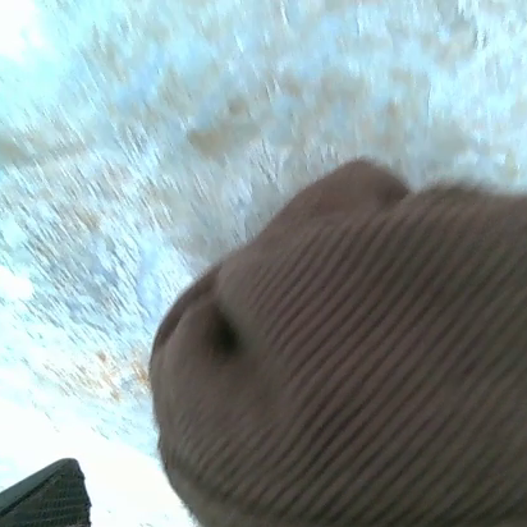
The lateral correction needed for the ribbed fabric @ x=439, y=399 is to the right.
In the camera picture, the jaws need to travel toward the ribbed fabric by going up.
